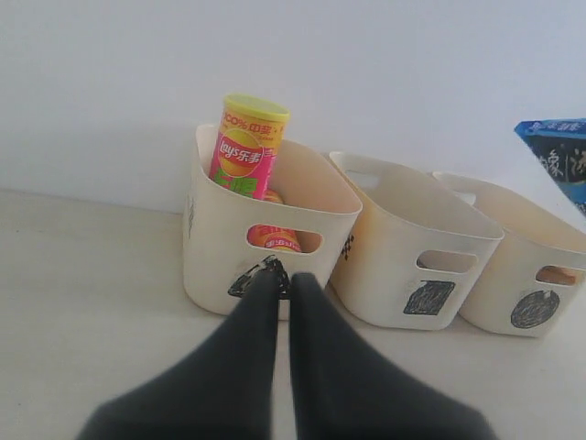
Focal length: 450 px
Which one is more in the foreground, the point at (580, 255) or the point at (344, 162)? the point at (580, 255)
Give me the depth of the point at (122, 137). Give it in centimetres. 56.1 cm
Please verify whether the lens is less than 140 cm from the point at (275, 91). yes
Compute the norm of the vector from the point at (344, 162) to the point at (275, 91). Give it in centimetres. 14.9 cm
